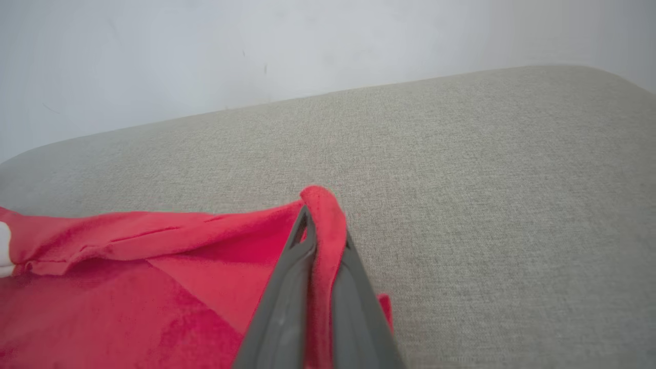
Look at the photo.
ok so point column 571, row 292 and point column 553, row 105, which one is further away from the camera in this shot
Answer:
point column 553, row 105
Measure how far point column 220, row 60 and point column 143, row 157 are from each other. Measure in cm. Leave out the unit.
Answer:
28.5
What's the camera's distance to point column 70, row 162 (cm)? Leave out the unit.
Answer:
32.2
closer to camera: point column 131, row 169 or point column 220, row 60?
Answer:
point column 131, row 169
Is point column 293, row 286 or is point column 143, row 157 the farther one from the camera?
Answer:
point column 143, row 157
